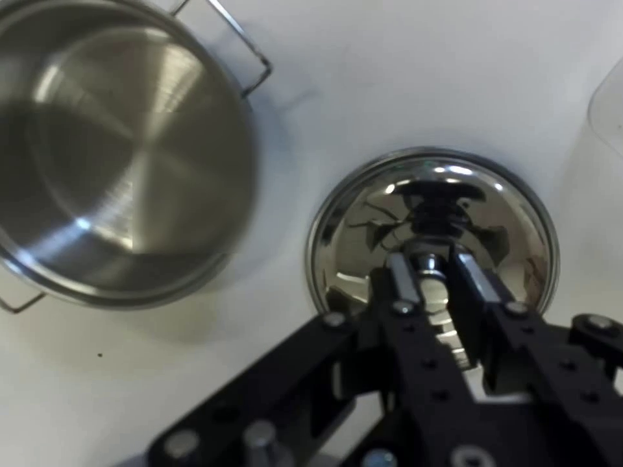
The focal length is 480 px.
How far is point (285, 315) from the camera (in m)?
0.20
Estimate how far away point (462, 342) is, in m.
0.15
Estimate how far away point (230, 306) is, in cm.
20.5
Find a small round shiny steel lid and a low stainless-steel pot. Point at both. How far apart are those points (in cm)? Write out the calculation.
Small round shiny steel lid: at (432, 192), depth: about 17.3 cm
Low stainless-steel pot: at (95, 133), depth: about 17.9 cm
Gap across the image: about 12.8 cm
Depth gap = 17.9 - 17.3 = 0.6 cm
Total distance = sqrt(gap across the image^2 + depth gap^2) = sqrt(12.8^2 + 0.6^2) = 12.8 cm
